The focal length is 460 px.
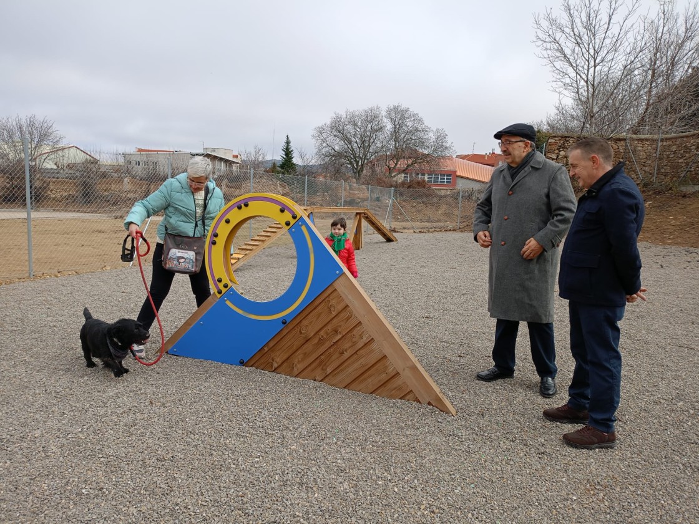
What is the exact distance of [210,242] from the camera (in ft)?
12.7

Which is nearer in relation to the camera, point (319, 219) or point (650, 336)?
point (650, 336)

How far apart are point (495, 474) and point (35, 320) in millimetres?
4902

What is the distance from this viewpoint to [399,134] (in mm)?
50062

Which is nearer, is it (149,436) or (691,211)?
(149,436)

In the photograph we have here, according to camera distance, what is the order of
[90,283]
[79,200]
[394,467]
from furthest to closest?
[79,200] > [90,283] > [394,467]

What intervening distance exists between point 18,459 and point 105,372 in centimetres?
123

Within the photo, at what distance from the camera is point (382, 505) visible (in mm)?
2162

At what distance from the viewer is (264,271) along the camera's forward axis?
8.88m

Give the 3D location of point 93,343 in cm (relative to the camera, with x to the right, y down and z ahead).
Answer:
(-196, 63, 353)

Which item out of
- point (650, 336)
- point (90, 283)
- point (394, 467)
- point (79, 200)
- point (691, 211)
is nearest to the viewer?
point (394, 467)

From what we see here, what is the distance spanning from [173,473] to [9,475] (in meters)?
0.81

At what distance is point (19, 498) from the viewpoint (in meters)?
2.13

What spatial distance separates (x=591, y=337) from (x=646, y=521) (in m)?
0.94

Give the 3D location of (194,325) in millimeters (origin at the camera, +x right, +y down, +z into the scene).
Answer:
(-1319, 539, 3906)

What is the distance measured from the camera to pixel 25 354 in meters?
3.97

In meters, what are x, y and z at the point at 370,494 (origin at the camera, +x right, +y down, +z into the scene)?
(0.10, 1.14, 2.24)

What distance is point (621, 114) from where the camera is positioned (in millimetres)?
20000

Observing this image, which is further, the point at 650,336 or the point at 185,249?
the point at 650,336

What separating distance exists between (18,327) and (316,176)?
4514 cm

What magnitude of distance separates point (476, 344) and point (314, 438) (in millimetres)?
2475

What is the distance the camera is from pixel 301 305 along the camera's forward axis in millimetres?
3428

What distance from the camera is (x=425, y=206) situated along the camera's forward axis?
26859 mm
